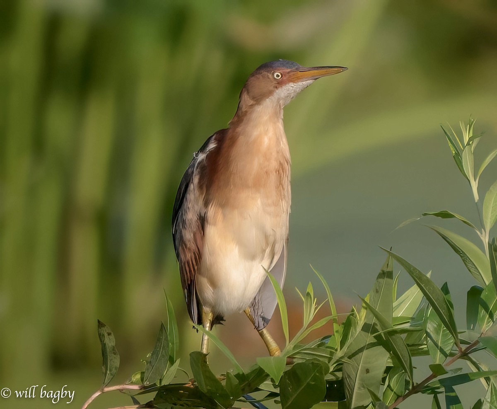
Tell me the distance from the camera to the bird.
Around 59.4 centimetres.

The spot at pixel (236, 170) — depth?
About 59.1 centimetres from the camera.

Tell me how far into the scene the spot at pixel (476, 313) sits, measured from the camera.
Around 40.6 centimetres.

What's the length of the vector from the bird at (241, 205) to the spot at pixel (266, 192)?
Best guess: 2.0 centimetres.

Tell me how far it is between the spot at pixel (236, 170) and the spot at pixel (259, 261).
Straight line: 7.3 centimetres.

